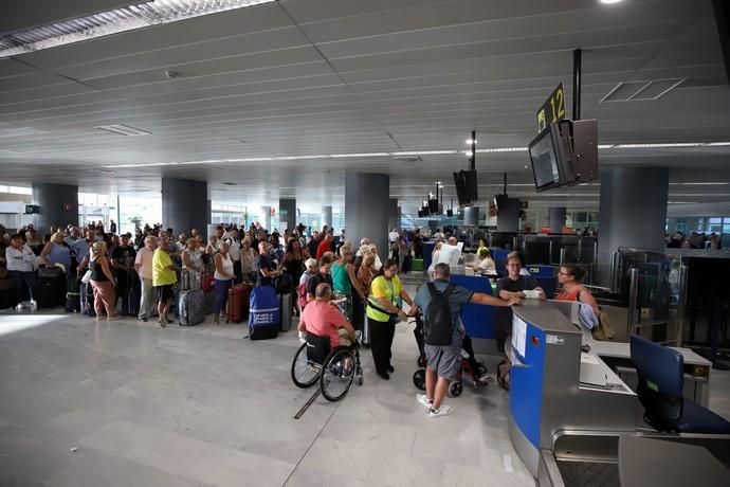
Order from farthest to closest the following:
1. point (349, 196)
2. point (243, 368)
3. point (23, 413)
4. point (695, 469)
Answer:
1. point (349, 196)
2. point (243, 368)
3. point (23, 413)
4. point (695, 469)

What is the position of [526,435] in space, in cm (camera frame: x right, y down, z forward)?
(130, 155, 291)

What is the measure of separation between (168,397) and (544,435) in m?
3.75

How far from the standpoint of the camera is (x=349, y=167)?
10.7 meters

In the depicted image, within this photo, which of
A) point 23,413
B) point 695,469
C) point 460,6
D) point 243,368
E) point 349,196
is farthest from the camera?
point 349,196

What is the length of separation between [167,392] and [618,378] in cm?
446

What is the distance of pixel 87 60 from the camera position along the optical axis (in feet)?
11.7

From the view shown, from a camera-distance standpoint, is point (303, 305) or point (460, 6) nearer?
point (460, 6)

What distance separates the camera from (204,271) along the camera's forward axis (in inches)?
289

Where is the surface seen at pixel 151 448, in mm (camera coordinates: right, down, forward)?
(-1833, 1761, 3102)

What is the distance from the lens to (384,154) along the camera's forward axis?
835cm

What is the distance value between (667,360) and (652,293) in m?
3.71

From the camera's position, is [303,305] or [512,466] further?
[303,305]

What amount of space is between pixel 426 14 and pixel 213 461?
3876 millimetres

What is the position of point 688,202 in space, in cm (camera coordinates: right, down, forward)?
(1881, -237, 2098)

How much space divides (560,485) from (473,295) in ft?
5.79

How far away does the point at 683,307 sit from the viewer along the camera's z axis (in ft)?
18.2

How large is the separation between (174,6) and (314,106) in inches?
92.3

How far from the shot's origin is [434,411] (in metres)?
3.72

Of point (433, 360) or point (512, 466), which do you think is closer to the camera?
point (512, 466)

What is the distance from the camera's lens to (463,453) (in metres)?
3.11

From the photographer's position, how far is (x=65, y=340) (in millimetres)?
5746

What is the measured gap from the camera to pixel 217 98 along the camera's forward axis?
4.66 m
